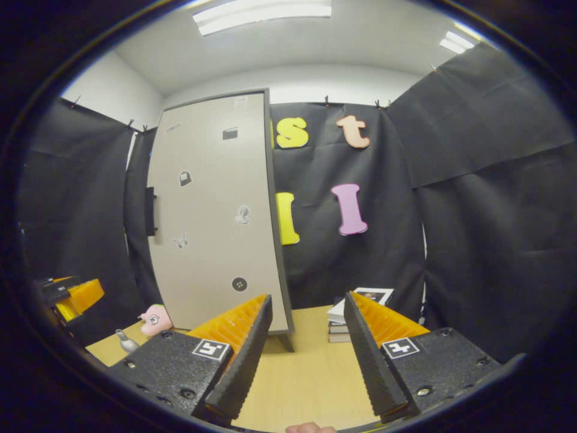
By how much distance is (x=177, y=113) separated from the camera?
0.52m

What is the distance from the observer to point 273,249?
0.46 meters

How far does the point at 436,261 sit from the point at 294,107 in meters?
1.57

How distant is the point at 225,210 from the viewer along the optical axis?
478 millimetres

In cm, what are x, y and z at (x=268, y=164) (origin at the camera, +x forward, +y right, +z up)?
(48.0, -5.1, 15.1)

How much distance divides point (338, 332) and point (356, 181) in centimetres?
96.6

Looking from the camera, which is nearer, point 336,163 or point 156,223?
point 156,223

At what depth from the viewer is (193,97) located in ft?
4.77

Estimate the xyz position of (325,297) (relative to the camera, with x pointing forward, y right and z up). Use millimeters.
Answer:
(1115, 226, -580)

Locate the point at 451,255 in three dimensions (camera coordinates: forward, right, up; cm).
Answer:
(74.3, 85.3, -22.9)

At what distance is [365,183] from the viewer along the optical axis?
114.1cm

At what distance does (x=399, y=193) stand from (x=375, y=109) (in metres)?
0.81

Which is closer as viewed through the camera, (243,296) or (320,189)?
(243,296)

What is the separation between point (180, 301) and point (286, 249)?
0.79 metres

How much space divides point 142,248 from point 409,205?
1.73m

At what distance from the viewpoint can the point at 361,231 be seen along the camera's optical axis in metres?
1.11

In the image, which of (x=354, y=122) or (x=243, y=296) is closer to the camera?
(x=243, y=296)

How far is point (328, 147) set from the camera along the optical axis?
1.24m

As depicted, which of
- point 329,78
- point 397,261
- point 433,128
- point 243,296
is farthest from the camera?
point 329,78

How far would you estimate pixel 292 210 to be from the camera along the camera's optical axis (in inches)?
48.05

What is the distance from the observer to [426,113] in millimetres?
780

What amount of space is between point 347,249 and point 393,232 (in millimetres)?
324

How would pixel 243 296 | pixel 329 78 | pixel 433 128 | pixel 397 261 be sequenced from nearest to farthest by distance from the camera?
pixel 243 296, pixel 433 128, pixel 397 261, pixel 329 78
